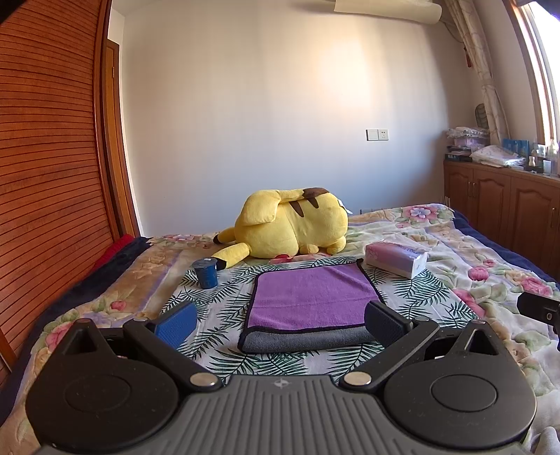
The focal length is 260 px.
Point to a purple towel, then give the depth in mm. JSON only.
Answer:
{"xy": [312, 298], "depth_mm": 552}

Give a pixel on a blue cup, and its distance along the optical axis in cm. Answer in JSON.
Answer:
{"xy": [207, 273], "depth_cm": 63.2}

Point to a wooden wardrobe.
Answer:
(46,175)

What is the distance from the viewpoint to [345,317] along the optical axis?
471 millimetres

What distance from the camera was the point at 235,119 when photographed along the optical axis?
64.70 inches

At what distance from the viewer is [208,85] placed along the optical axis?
5.089 feet

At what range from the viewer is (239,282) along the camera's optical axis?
668mm

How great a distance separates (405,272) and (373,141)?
55.19 inches

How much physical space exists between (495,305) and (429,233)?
0.51 metres

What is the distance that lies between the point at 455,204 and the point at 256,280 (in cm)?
173.4

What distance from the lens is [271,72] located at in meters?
1.54

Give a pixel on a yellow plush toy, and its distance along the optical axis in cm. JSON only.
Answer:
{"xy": [291, 224], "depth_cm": 83.6}

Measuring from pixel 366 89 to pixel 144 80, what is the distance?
1.67m

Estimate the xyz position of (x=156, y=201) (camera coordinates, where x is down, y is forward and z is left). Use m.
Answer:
(-0.312, 1.823, 0.977)

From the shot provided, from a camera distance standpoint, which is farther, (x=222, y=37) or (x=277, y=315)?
(x=222, y=37)

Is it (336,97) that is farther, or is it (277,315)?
(336,97)

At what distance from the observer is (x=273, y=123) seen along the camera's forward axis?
1658 mm

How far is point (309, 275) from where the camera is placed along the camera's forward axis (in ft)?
2.17

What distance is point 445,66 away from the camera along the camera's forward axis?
1439 millimetres

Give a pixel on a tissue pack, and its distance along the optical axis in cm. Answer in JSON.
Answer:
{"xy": [397, 259], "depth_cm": 59.9}

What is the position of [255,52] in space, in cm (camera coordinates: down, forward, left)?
(-134.5, 147.9, 19.6)

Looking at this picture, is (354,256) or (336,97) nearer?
(354,256)
